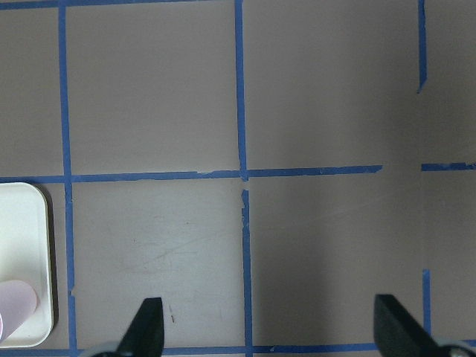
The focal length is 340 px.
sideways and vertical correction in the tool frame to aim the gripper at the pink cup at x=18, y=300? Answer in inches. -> Left by 12 in / down by 5 in
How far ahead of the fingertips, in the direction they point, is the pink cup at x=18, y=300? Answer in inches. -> 10 in
